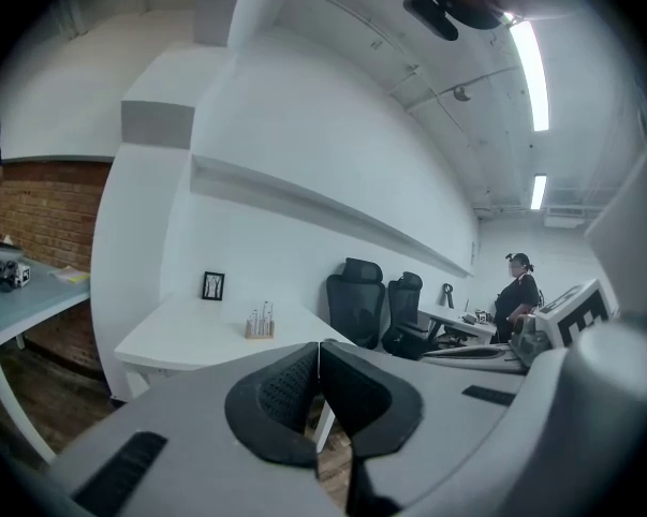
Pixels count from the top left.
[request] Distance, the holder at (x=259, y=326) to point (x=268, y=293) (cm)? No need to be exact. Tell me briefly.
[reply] 45 centimetres or so.
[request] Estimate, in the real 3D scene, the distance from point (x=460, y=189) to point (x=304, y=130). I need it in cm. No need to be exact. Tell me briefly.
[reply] Roughly 337 centimetres in a straight line.
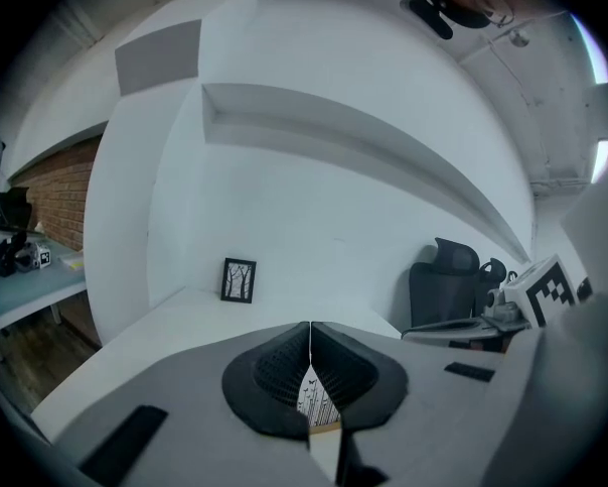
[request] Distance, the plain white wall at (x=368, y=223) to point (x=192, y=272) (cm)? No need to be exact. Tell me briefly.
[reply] 72 centimetres or so.
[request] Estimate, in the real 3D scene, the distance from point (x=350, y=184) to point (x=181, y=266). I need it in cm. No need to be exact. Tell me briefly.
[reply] Roughly 72 centimetres in a straight line.
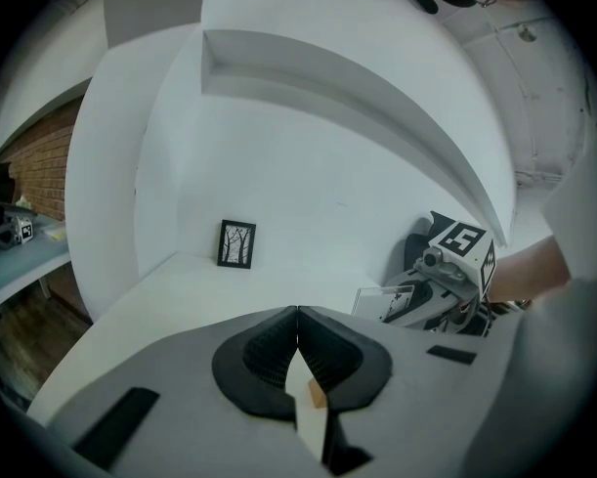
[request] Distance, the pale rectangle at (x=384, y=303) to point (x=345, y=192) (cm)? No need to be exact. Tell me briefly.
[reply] 46 centimetres or so.
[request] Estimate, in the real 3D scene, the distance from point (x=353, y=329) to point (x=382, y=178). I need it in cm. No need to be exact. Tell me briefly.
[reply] Roughly 64 centimetres in a straight line.
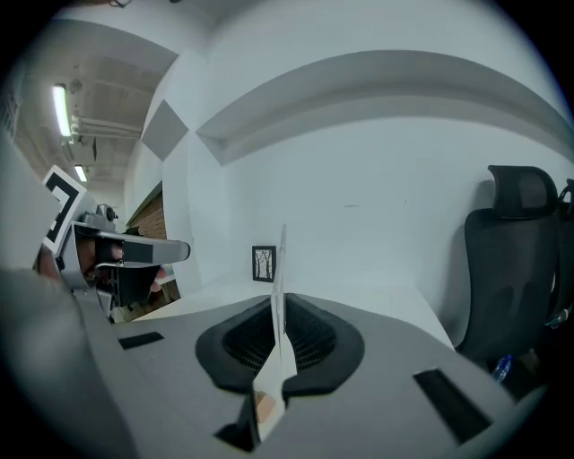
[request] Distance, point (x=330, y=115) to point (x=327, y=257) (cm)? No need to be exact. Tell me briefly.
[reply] 51 centimetres or so.
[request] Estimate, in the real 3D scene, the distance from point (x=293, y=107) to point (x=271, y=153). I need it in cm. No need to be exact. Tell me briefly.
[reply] Roughly 22 centimetres in a straight line.
